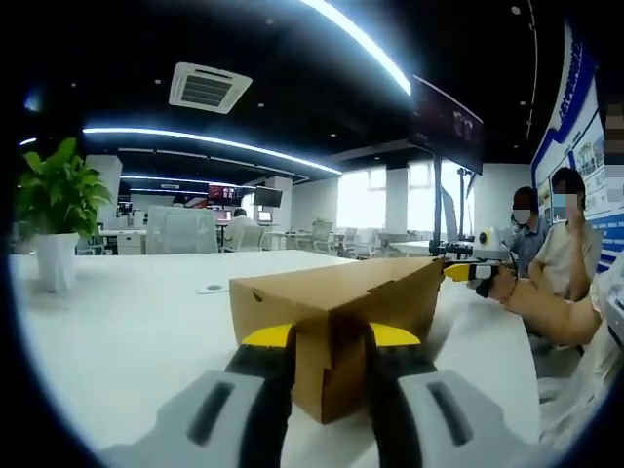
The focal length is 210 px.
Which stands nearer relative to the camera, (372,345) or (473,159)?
(372,345)

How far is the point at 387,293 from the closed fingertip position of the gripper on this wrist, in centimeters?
5.4

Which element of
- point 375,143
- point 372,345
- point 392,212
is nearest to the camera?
point 372,345

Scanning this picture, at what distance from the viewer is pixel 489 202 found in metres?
2.835

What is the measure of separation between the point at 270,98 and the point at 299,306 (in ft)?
9.778

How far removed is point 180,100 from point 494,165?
523.3cm

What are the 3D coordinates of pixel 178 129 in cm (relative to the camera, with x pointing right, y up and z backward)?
(-248.7, 181.9, -241.0)

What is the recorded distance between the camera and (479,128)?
2.590 ft

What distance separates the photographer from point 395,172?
14.160ft

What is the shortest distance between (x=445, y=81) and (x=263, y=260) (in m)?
2.662

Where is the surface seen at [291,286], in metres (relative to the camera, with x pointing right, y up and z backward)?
(-0.028, -0.039, -0.159)

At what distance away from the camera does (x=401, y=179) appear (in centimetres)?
423.0

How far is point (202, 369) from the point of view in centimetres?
15.6

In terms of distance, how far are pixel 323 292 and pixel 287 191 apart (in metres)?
5.660

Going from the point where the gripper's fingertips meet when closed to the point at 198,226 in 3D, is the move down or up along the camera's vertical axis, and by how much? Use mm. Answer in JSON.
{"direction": "up", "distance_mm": 112}

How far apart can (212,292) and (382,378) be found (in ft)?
1.405

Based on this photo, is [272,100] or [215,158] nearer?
[272,100]

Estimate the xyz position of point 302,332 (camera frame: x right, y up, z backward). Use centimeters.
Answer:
(-1.5, -5.9, -11.7)

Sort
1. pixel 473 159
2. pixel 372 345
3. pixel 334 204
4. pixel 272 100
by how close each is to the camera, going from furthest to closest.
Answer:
1. pixel 334 204
2. pixel 272 100
3. pixel 473 159
4. pixel 372 345

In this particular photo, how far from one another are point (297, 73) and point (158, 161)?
403.8cm

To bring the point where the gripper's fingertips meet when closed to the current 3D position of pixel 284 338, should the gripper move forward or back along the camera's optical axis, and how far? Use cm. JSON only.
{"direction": "back", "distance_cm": 2.7}

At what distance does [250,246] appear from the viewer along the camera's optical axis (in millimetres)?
2719

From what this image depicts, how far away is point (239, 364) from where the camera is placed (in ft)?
0.231

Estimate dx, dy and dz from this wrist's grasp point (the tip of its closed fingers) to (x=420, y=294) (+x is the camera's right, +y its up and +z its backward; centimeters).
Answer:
(10.9, -1.5, -8.2)

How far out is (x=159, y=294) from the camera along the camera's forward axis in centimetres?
31.1

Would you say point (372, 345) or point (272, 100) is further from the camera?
point (272, 100)

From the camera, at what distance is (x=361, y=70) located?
1.748 m
